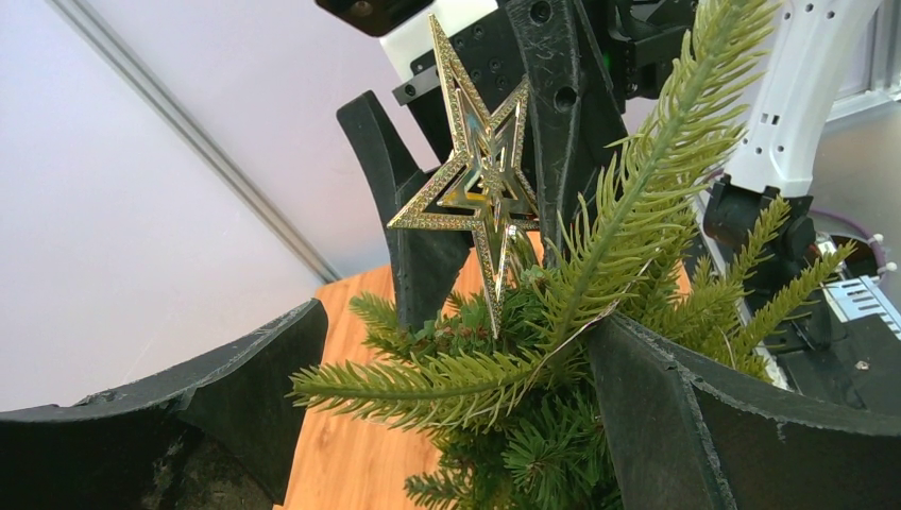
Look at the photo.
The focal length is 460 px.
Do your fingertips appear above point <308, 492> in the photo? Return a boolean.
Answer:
True
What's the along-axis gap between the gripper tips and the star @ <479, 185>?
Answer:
3.8 cm
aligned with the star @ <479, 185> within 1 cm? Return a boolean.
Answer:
False
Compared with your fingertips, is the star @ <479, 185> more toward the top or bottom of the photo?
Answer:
Top
